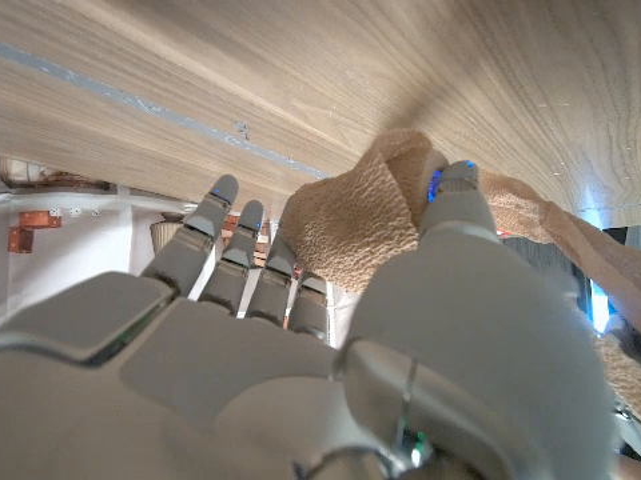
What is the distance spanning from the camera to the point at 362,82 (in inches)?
9.58

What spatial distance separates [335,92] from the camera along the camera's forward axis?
25.3cm

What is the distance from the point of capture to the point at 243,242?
0.146 meters

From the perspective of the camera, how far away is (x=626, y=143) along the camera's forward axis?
0.350 m

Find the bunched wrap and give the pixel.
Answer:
[350,219]

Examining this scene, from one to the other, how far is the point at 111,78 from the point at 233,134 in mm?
115

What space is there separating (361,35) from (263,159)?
7.84 inches

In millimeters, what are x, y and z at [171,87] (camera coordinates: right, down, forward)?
(-124, -117, 238)

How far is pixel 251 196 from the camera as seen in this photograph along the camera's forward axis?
0.511m

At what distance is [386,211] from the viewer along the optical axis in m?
0.116

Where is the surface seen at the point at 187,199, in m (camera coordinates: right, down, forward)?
(-0.244, -0.069, 0.521)

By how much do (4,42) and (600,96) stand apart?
0.452 metres

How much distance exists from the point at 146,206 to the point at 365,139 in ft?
1.235

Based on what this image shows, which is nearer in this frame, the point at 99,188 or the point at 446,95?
the point at 446,95

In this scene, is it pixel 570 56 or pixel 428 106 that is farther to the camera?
pixel 428 106

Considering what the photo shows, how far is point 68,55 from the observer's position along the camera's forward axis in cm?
20.1

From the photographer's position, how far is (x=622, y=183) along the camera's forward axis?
0.466 m

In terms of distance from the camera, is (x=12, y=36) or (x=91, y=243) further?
(x=91, y=243)
